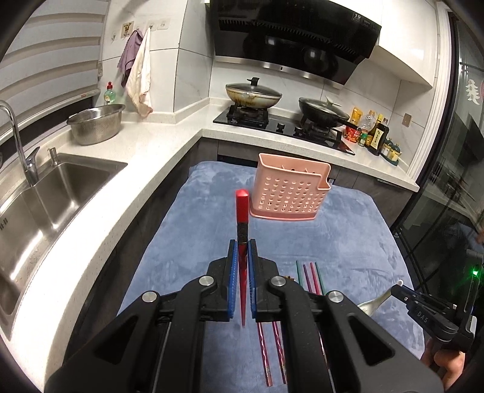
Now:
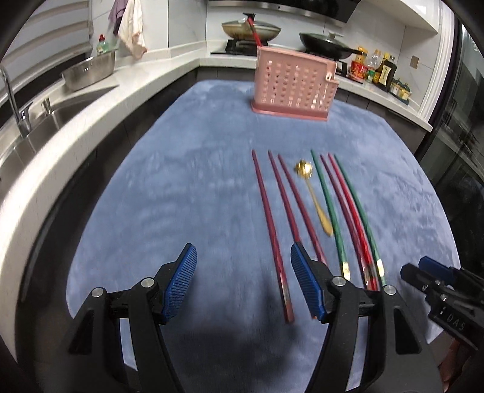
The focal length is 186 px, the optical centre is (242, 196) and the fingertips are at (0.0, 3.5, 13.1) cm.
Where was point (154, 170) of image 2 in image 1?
[172, 279]
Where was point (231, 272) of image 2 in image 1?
[234, 359]
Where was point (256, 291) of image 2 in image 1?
[249, 369]
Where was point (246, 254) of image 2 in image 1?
[243, 348]
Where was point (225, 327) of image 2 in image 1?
[230, 388]
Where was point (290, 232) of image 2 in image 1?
[273, 334]
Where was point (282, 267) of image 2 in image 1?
[266, 355]
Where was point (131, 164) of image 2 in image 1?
[150, 268]
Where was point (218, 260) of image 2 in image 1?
[226, 352]
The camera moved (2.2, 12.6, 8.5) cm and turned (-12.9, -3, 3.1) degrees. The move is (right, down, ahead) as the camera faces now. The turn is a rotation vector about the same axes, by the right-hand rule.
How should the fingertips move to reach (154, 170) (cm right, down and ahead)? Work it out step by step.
Match in image 1: (172, 279)
Lens distortion: too large to triangulate
Depth by eye: about 24.9 cm
Right of the camera: about -12.9 cm
Down from the camera: about -3.8 cm
Offset = (right, down, depth) - fingertips = (-12.9, -3.8, 24.9) - (0.0, 3.5, 13.1) = (-12.9, -7.3, 11.8) cm
Between the fingers? no
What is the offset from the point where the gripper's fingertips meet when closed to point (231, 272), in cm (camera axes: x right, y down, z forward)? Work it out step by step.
Match in image 1: (234, 359)
Lens distortion: too large to triangulate
Depth by eye: about 17.2 cm
Right of the camera: about -1.1 cm
Down from the camera: about 7.5 cm
Offset = (right, down, depth) - fingertips = (-1.1, 7.5, 17.2) - (0.0, 3.5, 13.1) = (-1.1, 4.0, 4.1) cm
Between the fingers? no
